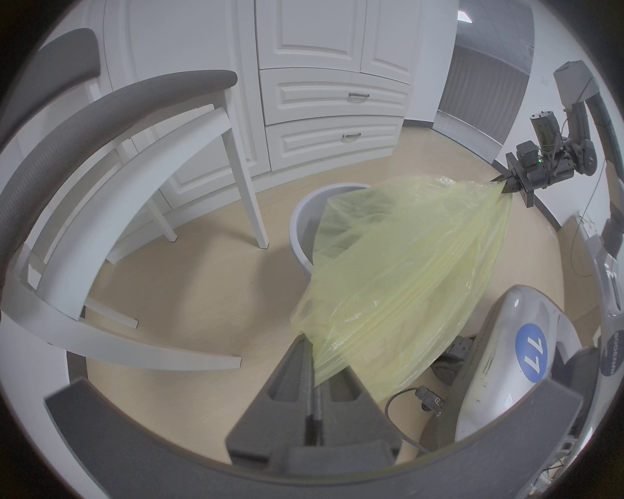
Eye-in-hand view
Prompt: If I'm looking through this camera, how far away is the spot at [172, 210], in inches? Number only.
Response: 19.6

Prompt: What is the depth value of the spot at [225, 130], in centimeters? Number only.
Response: 21.1

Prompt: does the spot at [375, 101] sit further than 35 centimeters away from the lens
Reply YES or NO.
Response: YES

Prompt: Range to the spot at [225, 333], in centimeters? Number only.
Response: 35.9

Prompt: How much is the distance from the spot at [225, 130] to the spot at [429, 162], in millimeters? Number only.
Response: 1279

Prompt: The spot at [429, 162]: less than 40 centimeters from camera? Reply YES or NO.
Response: NO

